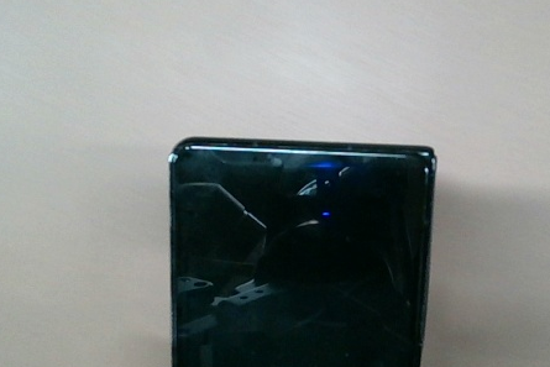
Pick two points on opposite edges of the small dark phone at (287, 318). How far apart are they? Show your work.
Real size: about 6.7 cm
Endpoints: (173, 318), (423, 318)
Size in the image = 423 - 173 = 250 px
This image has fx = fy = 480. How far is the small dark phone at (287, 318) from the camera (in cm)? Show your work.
Depth = focal length * real size / size in the image = 480 * 6.7 / 250 = 12.9 cm
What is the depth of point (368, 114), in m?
0.188
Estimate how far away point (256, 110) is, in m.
0.190
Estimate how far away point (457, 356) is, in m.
0.201
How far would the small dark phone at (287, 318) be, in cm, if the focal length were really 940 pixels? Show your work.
Depth = focal length * real size / size in the image = 940 * 6.7 / 250 = 25.2 cm
